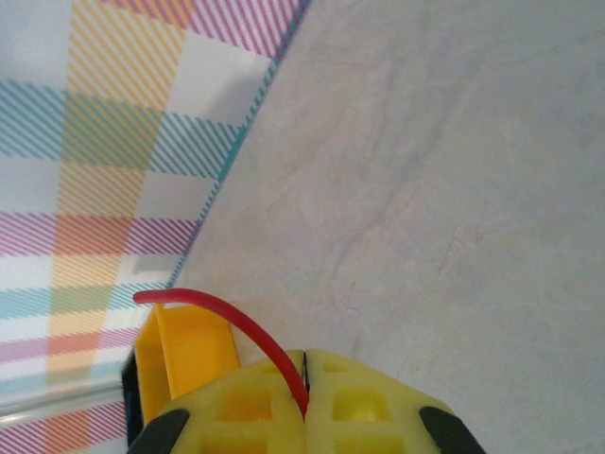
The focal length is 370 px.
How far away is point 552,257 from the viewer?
161 millimetres

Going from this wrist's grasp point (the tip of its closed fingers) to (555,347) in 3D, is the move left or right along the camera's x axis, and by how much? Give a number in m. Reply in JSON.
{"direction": "right", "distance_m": 0.110}

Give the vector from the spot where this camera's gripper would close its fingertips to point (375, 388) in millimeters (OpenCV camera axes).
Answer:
(13, -5, -22)

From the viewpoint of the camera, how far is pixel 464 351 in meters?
0.194

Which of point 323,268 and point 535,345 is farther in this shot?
point 323,268

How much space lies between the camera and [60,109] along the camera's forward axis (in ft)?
1.131

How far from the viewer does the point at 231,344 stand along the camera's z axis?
411 millimetres

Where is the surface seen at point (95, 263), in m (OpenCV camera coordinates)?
(-0.299, 0.052, 0.544)

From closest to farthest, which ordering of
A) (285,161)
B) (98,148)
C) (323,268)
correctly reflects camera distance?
(323,268), (285,161), (98,148)

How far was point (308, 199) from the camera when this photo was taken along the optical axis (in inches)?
12.07

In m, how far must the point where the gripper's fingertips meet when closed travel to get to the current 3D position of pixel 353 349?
0.180

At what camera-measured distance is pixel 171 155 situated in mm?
433

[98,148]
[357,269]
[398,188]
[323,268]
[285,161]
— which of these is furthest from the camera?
[98,148]

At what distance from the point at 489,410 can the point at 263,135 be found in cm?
29.1

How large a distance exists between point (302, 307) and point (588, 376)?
0.197 metres

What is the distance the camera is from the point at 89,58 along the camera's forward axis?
12.50 inches

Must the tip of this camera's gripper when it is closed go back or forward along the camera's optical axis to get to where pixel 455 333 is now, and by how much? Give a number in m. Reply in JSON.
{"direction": "forward", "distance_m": 0.106}

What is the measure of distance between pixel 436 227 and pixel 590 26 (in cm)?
10.9

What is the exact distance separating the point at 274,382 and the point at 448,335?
15.7 cm

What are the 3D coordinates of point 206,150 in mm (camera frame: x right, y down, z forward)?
(-109, -93, 443)

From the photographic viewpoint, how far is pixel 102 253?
53.4 centimetres

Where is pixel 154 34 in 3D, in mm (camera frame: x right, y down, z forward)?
(-125, -169, 320)

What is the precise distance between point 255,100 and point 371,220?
9.05 inches

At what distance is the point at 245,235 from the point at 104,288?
1.131 feet

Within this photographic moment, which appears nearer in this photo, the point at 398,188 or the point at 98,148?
the point at 398,188

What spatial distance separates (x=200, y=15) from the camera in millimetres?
321

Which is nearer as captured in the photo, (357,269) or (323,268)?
(357,269)
